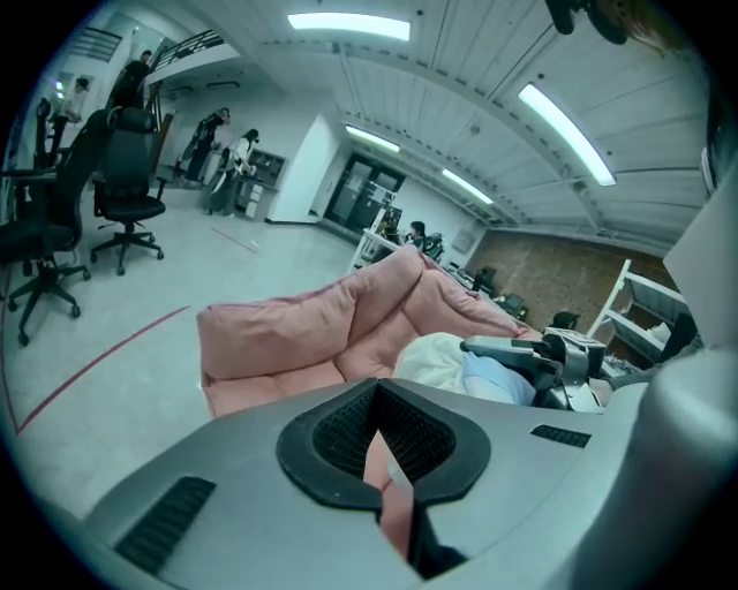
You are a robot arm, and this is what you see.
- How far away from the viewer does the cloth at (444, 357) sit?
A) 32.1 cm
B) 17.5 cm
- B)
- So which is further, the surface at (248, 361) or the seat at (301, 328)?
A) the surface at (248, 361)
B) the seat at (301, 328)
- B)
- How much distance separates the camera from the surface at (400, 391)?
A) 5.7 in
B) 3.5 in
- B)
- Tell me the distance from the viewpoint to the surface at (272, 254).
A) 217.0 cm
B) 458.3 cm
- A)
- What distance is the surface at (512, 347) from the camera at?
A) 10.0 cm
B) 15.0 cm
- B)
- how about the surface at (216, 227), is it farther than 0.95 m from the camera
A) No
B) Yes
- B)
